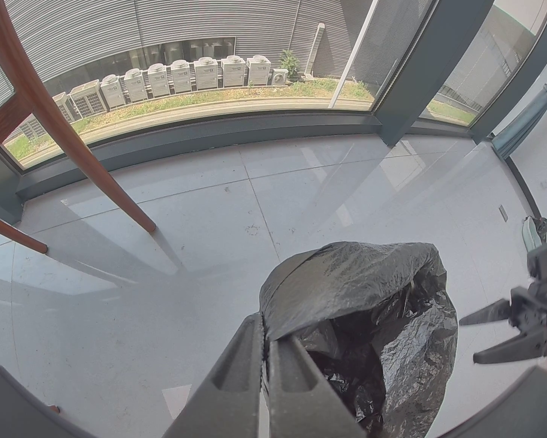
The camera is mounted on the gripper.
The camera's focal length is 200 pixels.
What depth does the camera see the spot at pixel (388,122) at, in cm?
The depth is 73.0cm.
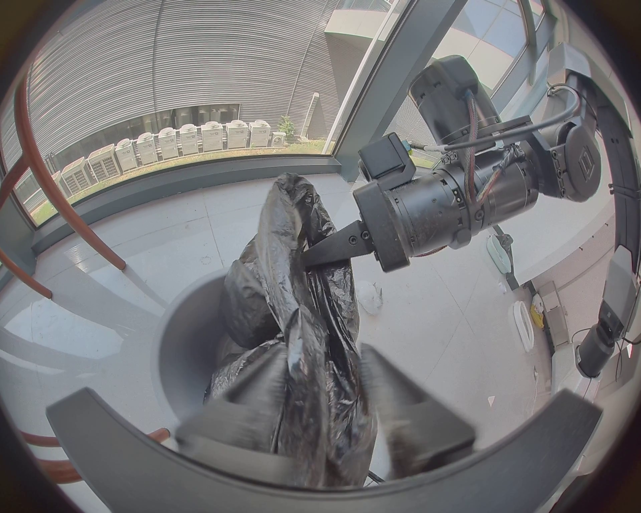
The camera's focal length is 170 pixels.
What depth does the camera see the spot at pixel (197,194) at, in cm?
The depth is 50.5cm.
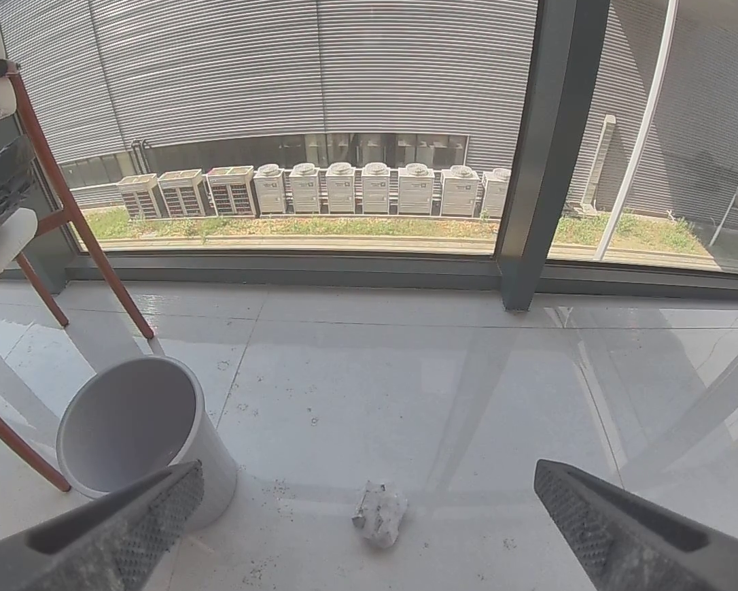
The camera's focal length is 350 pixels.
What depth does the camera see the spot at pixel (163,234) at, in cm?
The depth is 101.2cm.
